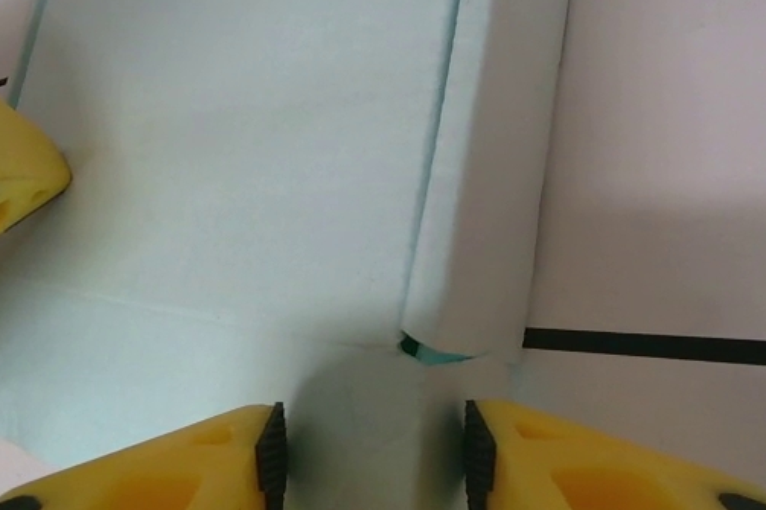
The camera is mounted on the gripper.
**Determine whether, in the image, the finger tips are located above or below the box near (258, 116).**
Below

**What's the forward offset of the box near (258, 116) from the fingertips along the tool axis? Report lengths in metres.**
0.045 m

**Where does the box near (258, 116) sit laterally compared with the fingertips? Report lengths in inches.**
Left by 0.9 in

